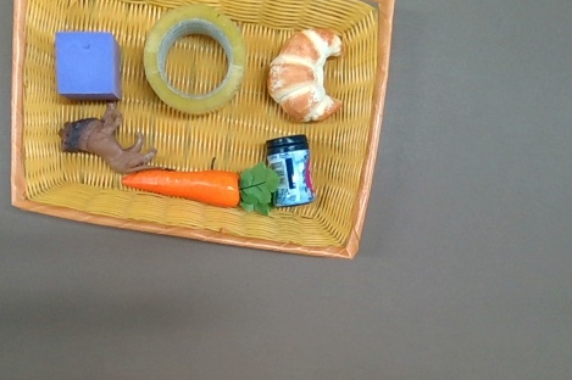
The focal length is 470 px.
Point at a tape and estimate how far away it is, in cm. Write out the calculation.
Pixel: (192, 20)
Edges: (195, 5), (195, 113)
Span in the image = 113 - 5 = 108 px
Real span: about 11.2 cm
Depth = focal length * real span / span in the image = 470 * 11.2 / 108 = 48.7 cm
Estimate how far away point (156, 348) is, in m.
0.615
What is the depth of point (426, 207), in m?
0.585
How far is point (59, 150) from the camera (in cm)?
55.8
